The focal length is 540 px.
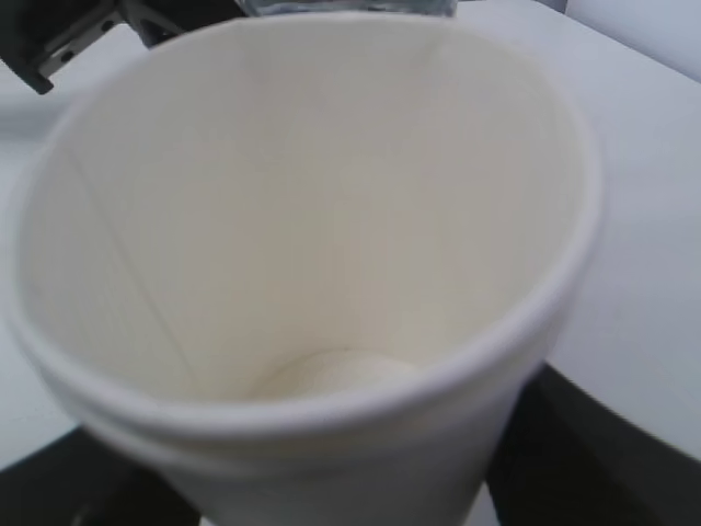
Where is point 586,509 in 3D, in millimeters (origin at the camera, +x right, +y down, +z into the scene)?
(28, 31, 64)

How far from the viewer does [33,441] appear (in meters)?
0.192

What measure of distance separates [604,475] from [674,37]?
1.902 ft

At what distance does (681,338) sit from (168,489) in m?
0.223

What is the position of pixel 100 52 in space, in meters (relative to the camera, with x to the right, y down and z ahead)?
(-0.286, -0.216, 0.612)

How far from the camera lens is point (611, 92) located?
477 mm

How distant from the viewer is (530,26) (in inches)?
24.95

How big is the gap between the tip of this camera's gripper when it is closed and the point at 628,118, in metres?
0.395

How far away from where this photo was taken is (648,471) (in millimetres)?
65

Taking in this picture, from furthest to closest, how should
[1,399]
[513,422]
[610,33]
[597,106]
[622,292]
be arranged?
[610,33] > [597,106] > [622,292] > [1,399] > [513,422]

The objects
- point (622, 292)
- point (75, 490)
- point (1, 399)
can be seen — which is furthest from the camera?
point (622, 292)

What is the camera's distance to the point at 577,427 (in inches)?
3.02

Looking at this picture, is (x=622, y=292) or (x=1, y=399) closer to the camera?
(x=1, y=399)

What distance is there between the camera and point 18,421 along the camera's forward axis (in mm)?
199

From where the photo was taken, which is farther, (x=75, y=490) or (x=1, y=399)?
(x=1, y=399)

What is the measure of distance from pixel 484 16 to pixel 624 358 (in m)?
0.542

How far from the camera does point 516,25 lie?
630 mm

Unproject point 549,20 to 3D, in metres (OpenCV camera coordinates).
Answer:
(0.238, -0.270, 0.656)

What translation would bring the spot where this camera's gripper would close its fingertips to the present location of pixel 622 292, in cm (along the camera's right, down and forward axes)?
(12.8, -0.2, 13.4)

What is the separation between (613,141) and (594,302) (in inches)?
7.58

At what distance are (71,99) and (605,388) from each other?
48.5cm

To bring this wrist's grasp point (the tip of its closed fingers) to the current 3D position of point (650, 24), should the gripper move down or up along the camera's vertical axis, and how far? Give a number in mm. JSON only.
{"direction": "up", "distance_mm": 244}

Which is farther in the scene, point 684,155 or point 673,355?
point 684,155

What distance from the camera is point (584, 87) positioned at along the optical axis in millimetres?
492

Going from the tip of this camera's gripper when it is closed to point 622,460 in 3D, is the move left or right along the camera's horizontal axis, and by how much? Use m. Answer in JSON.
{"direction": "right", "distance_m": 0.035}

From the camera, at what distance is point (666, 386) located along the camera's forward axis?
209 mm

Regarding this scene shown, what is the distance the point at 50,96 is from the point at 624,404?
51.5 centimetres
